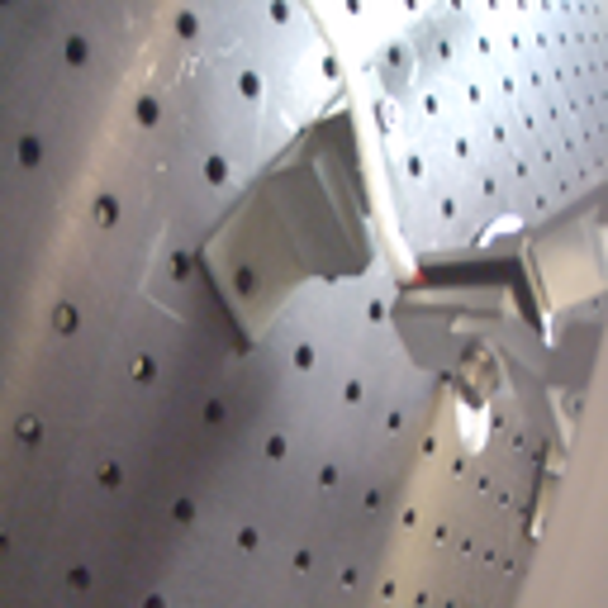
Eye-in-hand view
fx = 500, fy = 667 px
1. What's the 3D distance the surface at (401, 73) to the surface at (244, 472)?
About 0.132 meters
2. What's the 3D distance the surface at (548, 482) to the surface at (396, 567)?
About 0.130 meters
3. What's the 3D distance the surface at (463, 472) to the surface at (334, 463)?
About 0.082 meters
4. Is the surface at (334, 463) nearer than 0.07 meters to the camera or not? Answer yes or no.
No
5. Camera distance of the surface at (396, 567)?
About 0.201 meters
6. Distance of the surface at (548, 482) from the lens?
About 0.273 meters
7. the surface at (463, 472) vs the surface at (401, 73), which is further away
The surface at (463, 472)
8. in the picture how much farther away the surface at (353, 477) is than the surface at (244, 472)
About 0.028 meters
